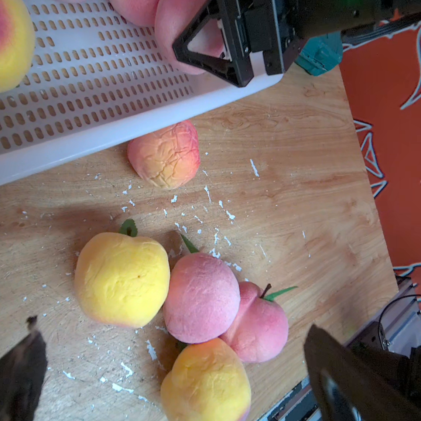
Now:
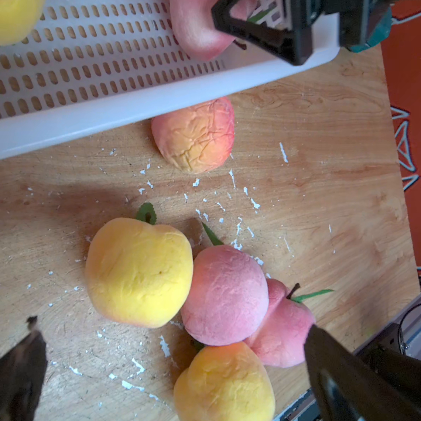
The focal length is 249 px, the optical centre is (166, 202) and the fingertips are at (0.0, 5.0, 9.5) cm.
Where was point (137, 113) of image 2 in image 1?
[113, 139]
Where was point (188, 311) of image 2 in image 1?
[169, 313]
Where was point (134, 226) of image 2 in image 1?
[115, 238]
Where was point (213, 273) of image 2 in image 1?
[188, 276]
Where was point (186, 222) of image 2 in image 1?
[167, 235]
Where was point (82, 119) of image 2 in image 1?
[67, 148]
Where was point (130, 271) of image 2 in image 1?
[112, 276]
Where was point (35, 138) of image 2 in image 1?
[27, 166]
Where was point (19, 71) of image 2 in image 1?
[12, 110]
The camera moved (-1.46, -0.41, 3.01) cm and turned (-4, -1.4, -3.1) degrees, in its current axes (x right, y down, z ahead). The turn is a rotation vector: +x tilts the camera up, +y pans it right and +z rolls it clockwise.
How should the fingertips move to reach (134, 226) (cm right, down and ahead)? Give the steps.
In image 1: (115, 238)
Lens distortion: small
Corrected for the turn = (115, 238) rotated by (4, 1.4, 3.1) degrees = (120, 218)
Shift in x = 120 - 134 = -14 px
Pixels from centre = 120 - 166 = -46 px
Depth = (focal length * move right - pixels from centre * move ahead) / shift = (249 * (-1.46) - (-46) * 3.01) / (-14) = (-363.54 - (-138.46)) / (-14) = -225.08 / (-14) = 16.1 cm
Right of the camera ≈ -2.1 cm
Down from the camera ≈ 1.4 cm
From the fingertips = (right, down, depth) - fingertips = (-2.1, 1.4, 16.1) - (0.0, 5.0, 9.5) = (-2.1, -3.6, 6.6) cm
Between the fingers? no
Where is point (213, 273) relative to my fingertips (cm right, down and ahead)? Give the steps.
In image 1: (188, 276)
Lens distortion: small
Corrected for the turn = (188, 276) rotated by (4, 1.4, 3.1) degrees = (190, 259)
Shift in x = 190 - 213 = -23 px
Pixels from centre = 190 - 166 = 24 px
Depth = (focal length * move right - pixels from centre * move ahead) / shift = (249 * (-1.46) - 24 * 3.01) / (-23) = (-363.54 - 72.24) / (-23) = -435.78 / (-23) = 18.9 cm
Right of the camera ≈ 3.6 cm
Down from the camera ≈ 5.0 cm
From the fingertips = (right, down, depth) - fingertips = (3.6, 5.0, 18.9) - (0.0, 5.0, 9.5) = (3.6, 0.0, 9.4) cm
Between the fingers? no
